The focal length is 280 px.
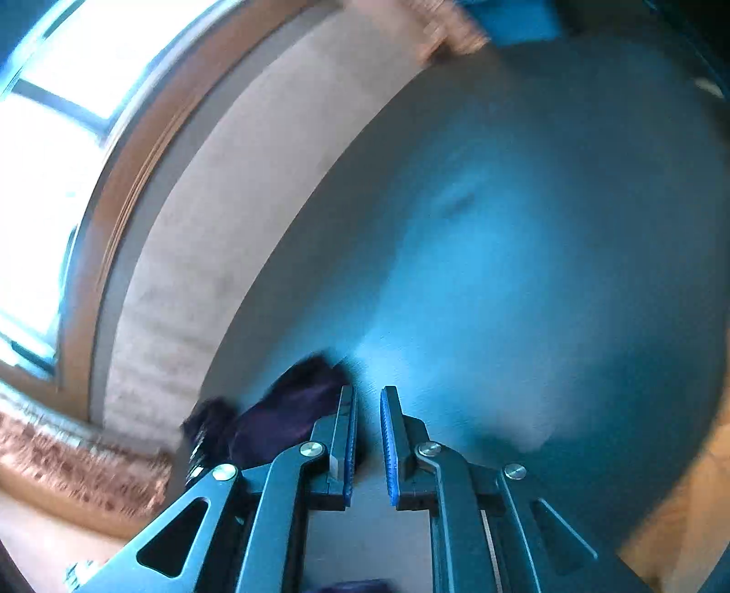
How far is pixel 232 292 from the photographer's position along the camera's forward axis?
0.532 metres

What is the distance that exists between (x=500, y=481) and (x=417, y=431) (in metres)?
0.036

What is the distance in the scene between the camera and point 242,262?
0.506 meters

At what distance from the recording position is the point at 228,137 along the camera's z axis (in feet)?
1.220

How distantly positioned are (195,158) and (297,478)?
528mm

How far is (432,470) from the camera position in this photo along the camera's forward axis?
71mm

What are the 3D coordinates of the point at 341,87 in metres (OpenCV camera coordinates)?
(-0.047, -0.433, 0.391)

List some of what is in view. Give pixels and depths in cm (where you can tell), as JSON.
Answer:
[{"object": "brown patterned rug", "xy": [78, 465]}, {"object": "bright window", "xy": [41, 183]}, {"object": "beige wall", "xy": [219, 237], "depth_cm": 46.3}, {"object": "dark garment", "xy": [283, 415]}]

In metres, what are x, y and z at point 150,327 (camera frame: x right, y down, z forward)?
(-0.484, 0.025, 0.482)

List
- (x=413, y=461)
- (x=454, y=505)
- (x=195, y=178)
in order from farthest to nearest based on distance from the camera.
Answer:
(x=195, y=178) > (x=413, y=461) > (x=454, y=505)

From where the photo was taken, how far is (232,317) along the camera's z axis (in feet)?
1.830

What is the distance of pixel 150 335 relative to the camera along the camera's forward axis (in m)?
0.490

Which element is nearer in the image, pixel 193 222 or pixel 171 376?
pixel 193 222

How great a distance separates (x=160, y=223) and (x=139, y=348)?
30.7 centimetres

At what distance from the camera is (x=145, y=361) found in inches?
20.00

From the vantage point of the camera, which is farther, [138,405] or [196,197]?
[138,405]

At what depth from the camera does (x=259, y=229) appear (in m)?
0.488

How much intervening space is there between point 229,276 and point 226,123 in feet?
1.003
